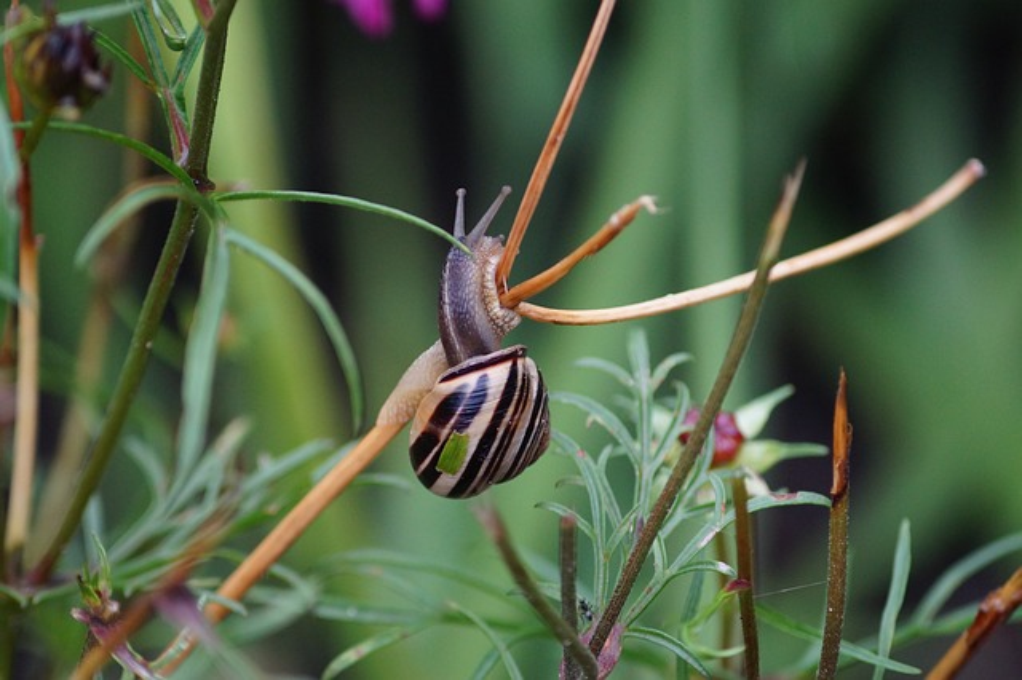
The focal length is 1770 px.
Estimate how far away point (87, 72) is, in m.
0.27
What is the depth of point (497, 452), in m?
0.32
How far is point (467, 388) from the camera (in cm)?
33.1
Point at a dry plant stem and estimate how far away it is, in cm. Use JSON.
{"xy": [705, 417], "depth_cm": 25.2}
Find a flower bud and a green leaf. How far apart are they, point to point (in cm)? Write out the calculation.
Flower bud: at (61, 69), depth ≈ 26.3 cm
Green leaf: at (203, 351), depth ≈ 23.8 cm
Difference across the image ≈ 4.9 cm
Depth difference = 26.3 - 23.8 = 2.5 cm
Distance = sqrt(difference across the image^2 + depth difference^2) = sqrt(4.9^2 + 2.5^2) = 5.5 cm
